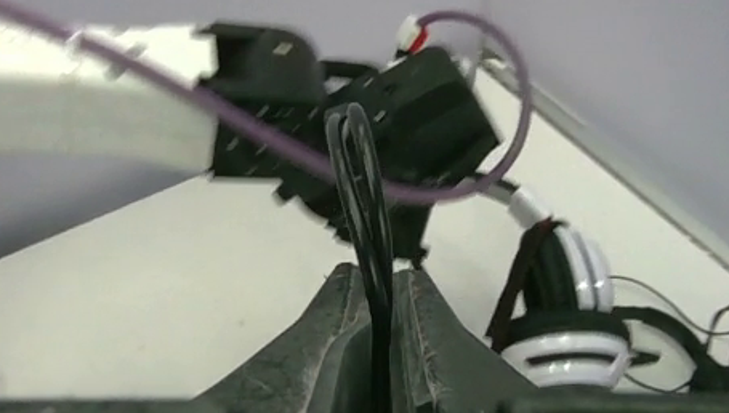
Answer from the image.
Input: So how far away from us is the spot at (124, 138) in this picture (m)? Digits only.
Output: 0.339
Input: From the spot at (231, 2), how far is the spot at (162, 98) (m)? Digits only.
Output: 0.482
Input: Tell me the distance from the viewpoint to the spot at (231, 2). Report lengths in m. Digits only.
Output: 0.773
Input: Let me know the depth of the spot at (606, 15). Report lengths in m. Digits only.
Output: 0.765
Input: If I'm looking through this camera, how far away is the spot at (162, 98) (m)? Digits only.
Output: 0.327
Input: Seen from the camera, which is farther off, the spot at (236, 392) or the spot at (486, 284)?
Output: spot at (486, 284)
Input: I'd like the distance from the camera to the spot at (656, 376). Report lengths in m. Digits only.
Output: 0.638
